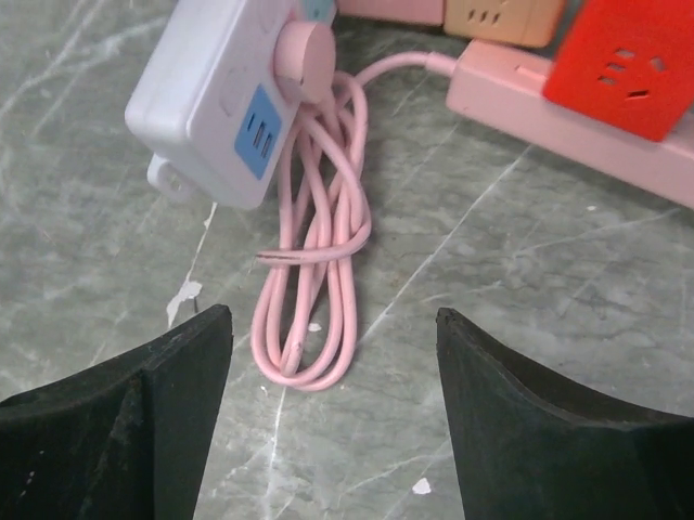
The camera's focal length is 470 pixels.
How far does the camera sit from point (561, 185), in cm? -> 26.7
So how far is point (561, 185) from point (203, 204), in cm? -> 21.4
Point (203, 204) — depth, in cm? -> 29.4
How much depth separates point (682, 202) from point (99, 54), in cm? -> 8.2
